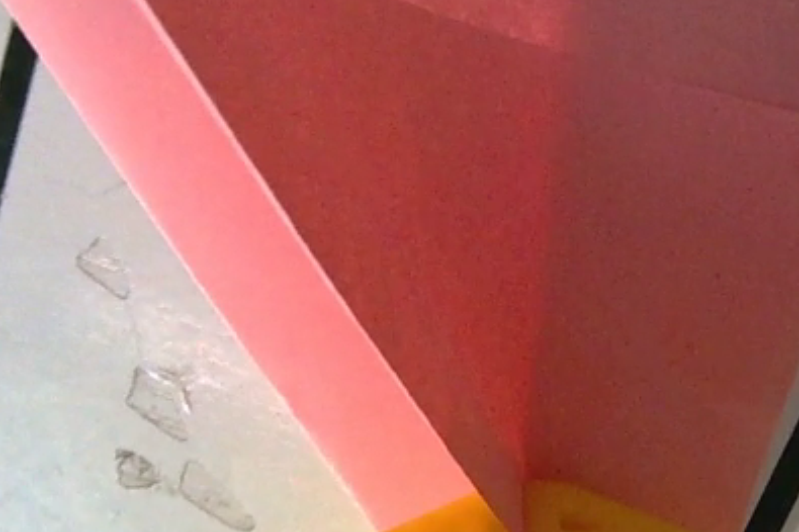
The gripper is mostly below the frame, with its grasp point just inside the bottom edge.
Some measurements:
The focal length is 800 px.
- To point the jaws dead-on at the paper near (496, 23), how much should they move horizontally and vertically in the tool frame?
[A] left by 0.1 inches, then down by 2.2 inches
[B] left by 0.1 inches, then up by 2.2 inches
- B
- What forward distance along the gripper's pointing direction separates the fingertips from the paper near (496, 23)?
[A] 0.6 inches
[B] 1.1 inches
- A
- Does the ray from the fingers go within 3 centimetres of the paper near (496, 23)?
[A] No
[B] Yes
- A
